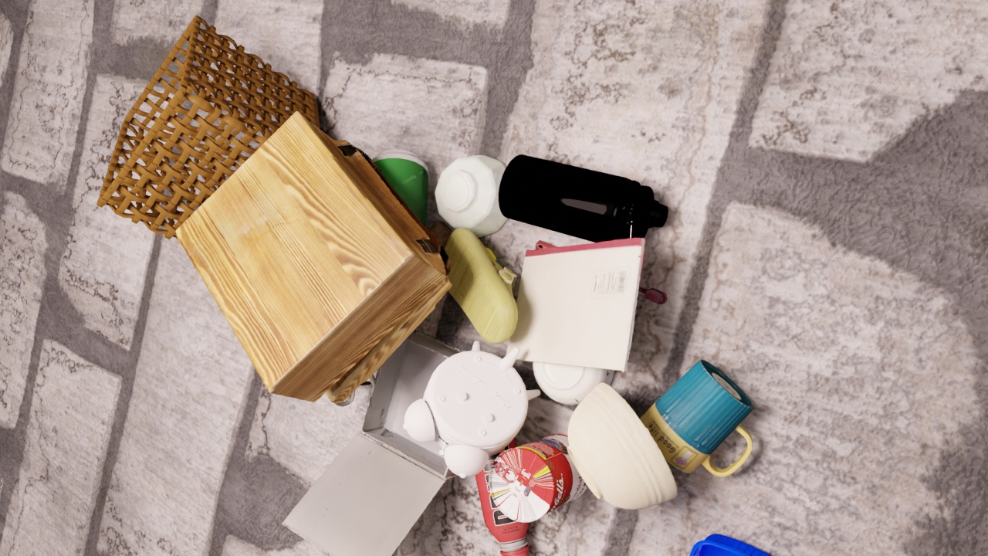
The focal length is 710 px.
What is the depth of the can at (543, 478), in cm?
87.6
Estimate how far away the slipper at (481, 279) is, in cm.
94.0
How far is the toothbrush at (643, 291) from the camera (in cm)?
90.5
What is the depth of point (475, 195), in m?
0.951
